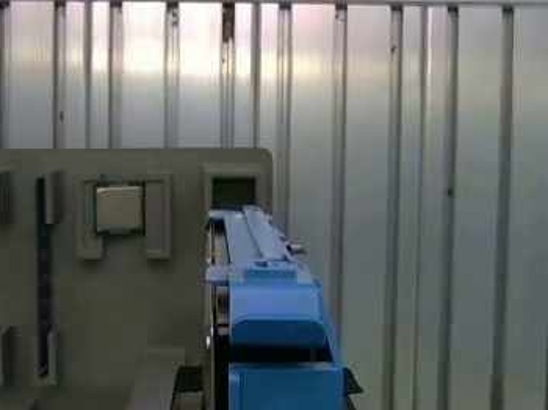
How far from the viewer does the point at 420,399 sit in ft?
1.552

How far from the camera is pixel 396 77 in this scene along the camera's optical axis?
1.482 ft

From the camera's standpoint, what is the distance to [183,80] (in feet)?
1.421

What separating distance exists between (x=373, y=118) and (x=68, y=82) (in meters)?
0.219

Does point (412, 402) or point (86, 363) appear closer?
point (86, 363)

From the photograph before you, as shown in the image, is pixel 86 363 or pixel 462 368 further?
pixel 462 368

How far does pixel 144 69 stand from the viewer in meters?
0.430

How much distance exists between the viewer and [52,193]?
0.405m

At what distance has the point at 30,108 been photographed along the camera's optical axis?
16.73 inches

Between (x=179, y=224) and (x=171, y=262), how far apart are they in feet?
0.089

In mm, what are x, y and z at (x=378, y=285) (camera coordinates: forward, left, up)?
(461, -74, -57)

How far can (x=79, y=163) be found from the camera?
1.386ft

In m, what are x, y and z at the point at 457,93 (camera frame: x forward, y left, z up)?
(0.452, -0.131, 0.081)

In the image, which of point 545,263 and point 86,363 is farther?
point 545,263

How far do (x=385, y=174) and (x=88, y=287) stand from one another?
0.226 m

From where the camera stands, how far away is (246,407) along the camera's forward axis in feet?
0.382

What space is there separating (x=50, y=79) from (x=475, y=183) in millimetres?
313

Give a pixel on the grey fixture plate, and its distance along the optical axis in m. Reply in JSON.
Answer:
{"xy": [21, 291], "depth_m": 0.429}
